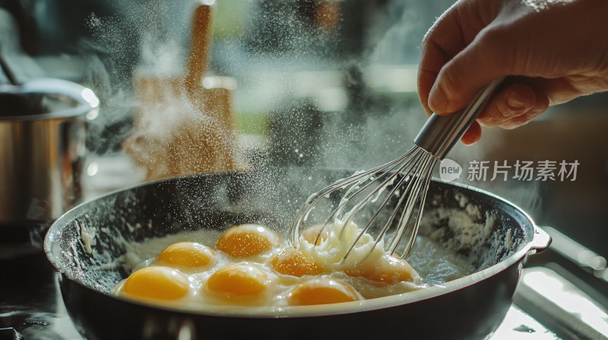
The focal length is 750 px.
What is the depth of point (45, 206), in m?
0.617
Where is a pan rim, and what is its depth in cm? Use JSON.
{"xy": [318, 308], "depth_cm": 36.2}
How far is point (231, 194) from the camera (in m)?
0.615
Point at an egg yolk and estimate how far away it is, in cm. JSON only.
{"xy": [321, 292], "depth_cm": 44.0}
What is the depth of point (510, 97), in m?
0.490
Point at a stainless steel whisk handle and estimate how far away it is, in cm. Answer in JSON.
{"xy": [452, 124], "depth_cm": 46.4}
